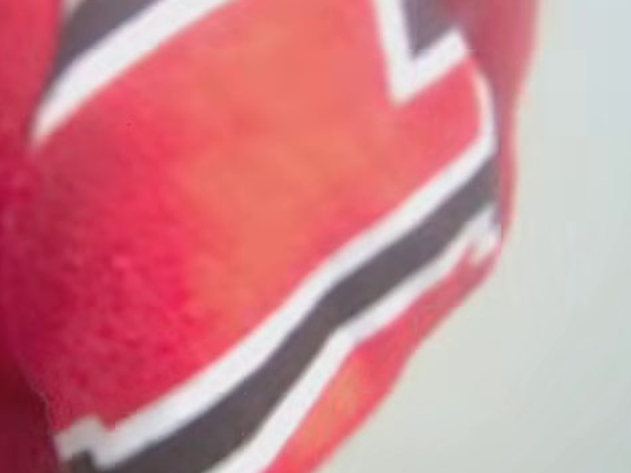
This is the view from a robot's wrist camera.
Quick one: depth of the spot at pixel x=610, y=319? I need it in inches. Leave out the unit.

25.3

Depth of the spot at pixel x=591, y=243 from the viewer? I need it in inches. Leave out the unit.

25.2

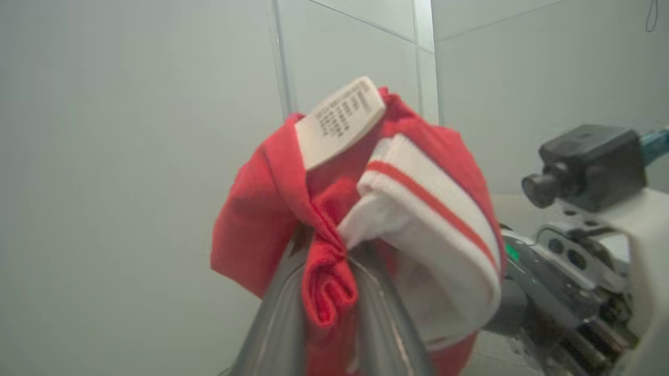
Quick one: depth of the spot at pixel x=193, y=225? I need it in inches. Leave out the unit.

24.5

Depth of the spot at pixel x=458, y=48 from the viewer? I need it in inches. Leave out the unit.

48.2

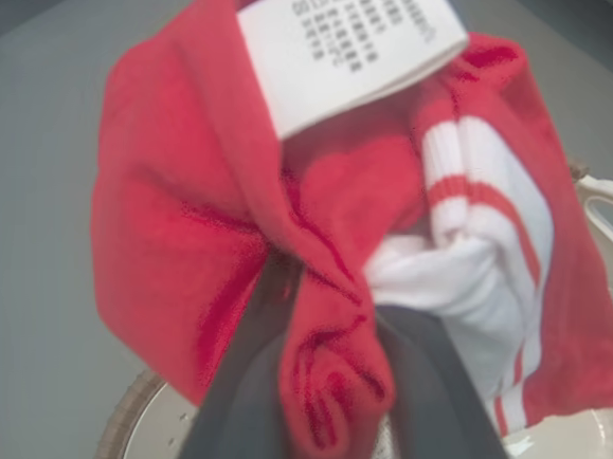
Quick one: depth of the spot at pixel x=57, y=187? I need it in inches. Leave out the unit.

18.2

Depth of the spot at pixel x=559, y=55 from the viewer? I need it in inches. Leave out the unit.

17.3

